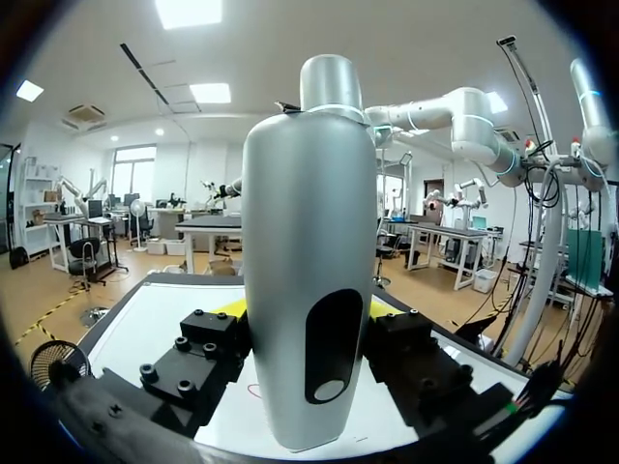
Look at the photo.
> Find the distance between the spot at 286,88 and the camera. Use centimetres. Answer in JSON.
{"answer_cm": 247.4}
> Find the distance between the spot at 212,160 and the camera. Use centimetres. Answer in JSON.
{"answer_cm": 448.2}
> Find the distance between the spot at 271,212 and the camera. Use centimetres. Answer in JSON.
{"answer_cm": 6.9}
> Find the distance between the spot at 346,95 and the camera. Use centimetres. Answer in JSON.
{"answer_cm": 25.1}
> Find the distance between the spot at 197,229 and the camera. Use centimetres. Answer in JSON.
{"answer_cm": 136.7}
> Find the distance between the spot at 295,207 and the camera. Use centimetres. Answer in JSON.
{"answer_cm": 6.7}
